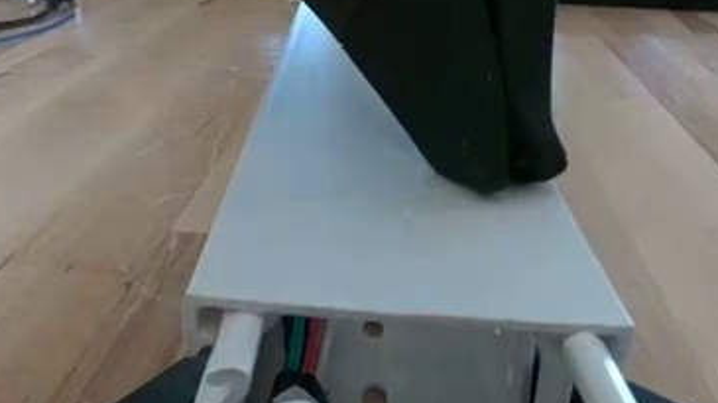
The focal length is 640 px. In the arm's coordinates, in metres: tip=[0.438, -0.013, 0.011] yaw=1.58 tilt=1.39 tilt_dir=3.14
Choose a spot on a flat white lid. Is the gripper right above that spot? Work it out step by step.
Flat white lid: pixel (380, 203)
Going straight down, the gripper lands at: (384, 379)
Error right in the image ≈ -0.002 m
Error up in the image ≈ 0.007 m
Image right, in the arm's axes = (cos(yaw), sin(yaw)) = (cos(1.58), sin(1.58)) = (-0.009, 1.000)
Image up, in the arm's axes = (-sin(yaw), cos(yaw)) = (-1.000, -0.009)
Move = error right × image right + error up × image up = -0.002 × (-0.009, 1.000) + 0.007 × (-1.000, -0.009) = (-0.007, -0.002) m
New position = tip + move = (0.438, -0.013) + (-0.007, -0.002) = (0.431, -0.015) m
Length of the move = √((-0.007)² + (-0.002)²) = 0.007 m
Lined up (within 0.02 m)? 0.007 < 0.02, so yes
